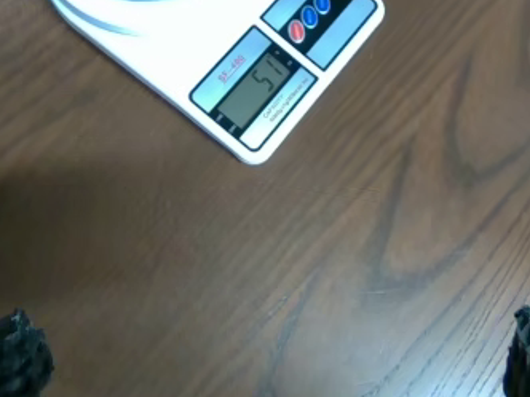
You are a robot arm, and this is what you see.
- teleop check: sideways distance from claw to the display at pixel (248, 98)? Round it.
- 2 cm to the left
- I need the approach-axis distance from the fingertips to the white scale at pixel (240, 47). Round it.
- 26 cm
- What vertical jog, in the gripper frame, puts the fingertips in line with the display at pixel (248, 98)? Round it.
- 3 cm down
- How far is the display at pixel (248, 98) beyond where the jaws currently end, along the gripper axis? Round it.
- 24 cm
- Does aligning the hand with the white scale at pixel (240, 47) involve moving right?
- No
